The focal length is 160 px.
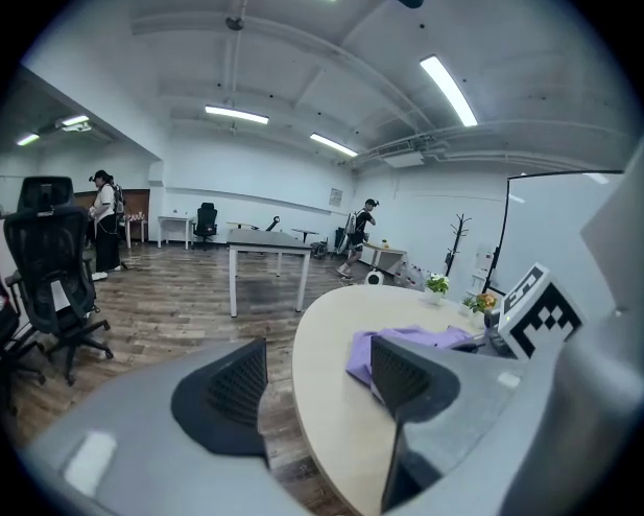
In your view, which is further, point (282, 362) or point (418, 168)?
point (418, 168)

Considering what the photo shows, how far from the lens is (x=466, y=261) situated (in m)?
2.261

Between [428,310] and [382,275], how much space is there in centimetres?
202.1

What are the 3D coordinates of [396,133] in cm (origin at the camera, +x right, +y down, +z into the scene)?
(168.9, -285.0, 286.9)

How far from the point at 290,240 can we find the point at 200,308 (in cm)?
121.0

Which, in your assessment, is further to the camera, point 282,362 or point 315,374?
point 282,362

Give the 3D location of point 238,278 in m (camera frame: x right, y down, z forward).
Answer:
(-1.290, 0.312, 2.253)

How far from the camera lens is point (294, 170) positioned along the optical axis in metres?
4.206

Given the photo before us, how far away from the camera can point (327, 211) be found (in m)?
5.062

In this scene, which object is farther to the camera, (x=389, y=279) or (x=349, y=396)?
(x=389, y=279)

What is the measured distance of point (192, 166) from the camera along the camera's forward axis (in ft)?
9.714

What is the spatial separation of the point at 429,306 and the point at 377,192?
14.621ft

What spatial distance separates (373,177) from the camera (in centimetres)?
451.2

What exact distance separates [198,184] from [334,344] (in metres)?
4.712

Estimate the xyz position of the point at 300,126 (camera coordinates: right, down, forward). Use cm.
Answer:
(-52.0, -319.1, 318.3)

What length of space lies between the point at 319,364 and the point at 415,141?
3973mm

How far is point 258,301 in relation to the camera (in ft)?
5.760

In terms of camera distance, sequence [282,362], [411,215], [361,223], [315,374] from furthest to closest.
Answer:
1. [411,215]
2. [361,223]
3. [282,362]
4. [315,374]

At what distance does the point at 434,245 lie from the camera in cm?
286.8

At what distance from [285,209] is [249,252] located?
1.619m

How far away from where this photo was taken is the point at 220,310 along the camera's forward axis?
4.594ft

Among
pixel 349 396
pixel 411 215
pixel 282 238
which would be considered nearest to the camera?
pixel 349 396

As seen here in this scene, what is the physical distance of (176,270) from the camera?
1.984 metres
